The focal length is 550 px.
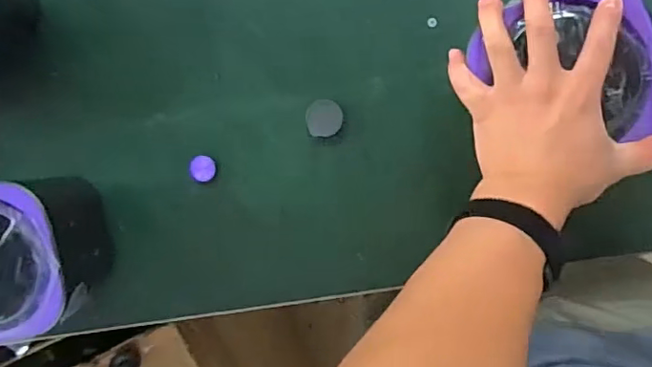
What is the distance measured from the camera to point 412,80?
1.797 ft

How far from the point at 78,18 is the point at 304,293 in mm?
367

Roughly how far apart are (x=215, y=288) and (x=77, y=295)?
132 millimetres

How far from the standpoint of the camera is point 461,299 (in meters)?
0.300

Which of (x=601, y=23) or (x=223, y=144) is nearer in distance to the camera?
(x=601, y=23)

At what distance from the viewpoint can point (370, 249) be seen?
0.572m

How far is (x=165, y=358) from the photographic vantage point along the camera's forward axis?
101.2cm

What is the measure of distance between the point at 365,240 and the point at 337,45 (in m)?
0.201

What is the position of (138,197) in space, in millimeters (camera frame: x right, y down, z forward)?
(-191, 12, 577)

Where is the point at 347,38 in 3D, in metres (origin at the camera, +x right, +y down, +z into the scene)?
(0.022, -0.147, 0.538)

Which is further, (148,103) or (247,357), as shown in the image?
(247,357)

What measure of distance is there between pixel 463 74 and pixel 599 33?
102 millimetres

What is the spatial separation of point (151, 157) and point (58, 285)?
0.481ft

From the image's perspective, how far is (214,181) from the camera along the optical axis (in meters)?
0.579

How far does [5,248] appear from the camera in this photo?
496mm

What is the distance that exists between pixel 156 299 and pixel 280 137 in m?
0.208

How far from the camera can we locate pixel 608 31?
0.386 meters

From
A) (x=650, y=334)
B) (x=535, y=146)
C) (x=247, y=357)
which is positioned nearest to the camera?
(x=535, y=146)

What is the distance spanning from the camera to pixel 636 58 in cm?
40.2

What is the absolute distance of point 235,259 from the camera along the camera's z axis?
0.593 meters

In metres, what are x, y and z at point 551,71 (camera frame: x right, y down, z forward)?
(0.166, -0.083, 0.387)

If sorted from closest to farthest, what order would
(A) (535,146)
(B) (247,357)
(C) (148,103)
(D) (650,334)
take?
(A) (535,146) < (D) (650,334) < (C) (148,103) < (B) (247,357)

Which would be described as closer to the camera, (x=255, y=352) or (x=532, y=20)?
(x=532, y=20)
